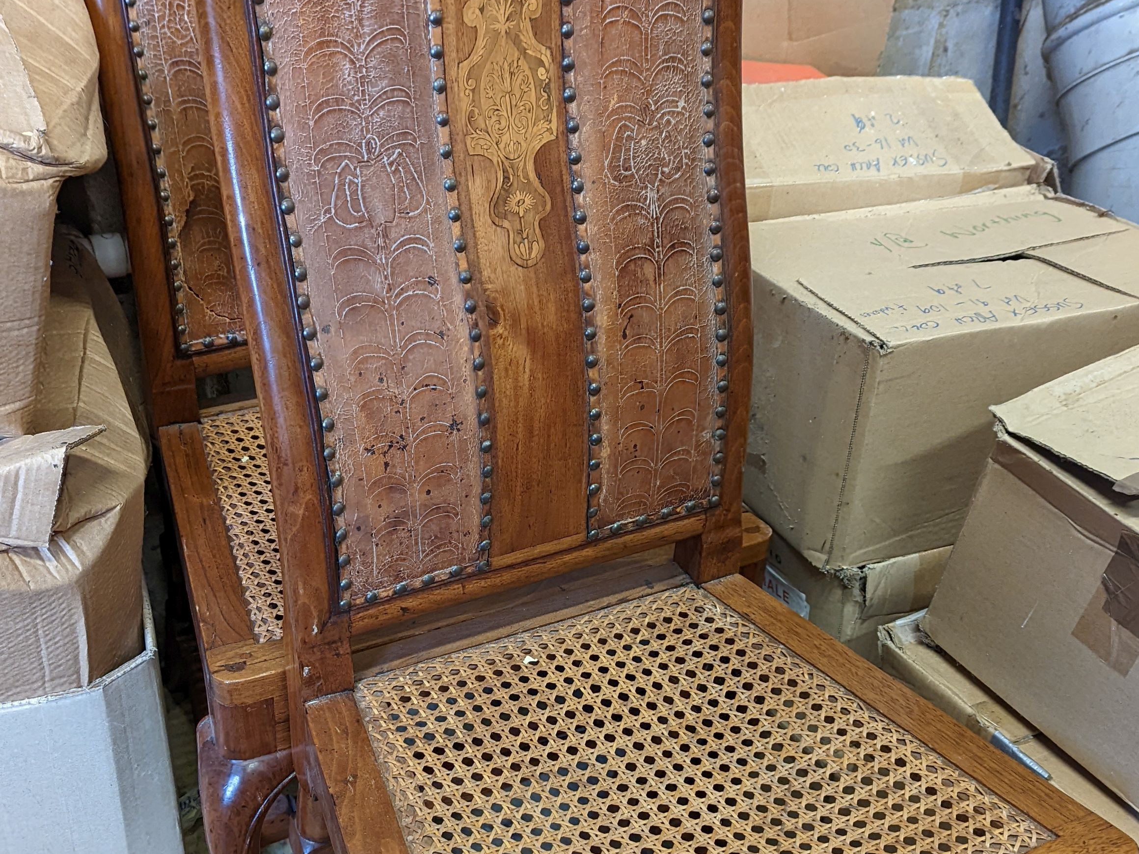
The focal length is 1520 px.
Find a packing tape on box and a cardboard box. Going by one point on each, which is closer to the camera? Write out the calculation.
Packing tape on box: pixel (1132, 600), depth ≈ 117.9 cm
Cardboard box: pixel (874, 144), depth ≈ 162.8 cm
Depths: 117.9 < 162.8
Closer to the camera: packing tape on box
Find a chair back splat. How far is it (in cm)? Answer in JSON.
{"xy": [481, 116], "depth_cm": 102.4}
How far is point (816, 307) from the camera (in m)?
1.386
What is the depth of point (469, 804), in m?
1.070
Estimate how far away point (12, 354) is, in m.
1.092
